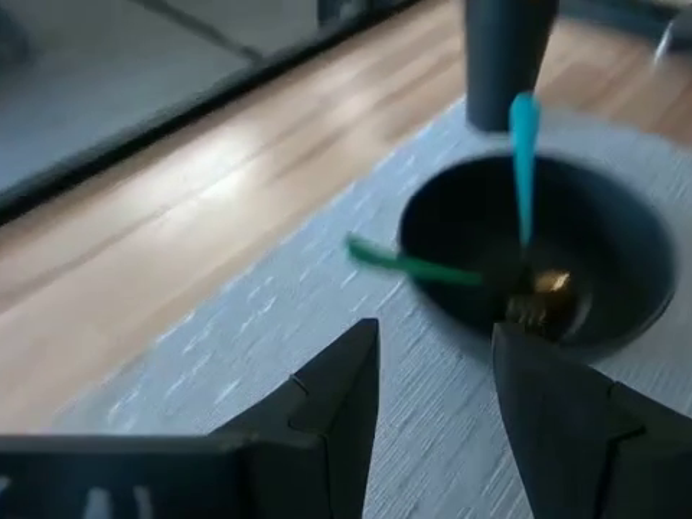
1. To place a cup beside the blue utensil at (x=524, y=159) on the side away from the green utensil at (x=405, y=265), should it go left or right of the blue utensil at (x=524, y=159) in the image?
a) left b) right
b) right
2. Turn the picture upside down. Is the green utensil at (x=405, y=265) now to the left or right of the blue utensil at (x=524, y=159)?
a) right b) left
a) right
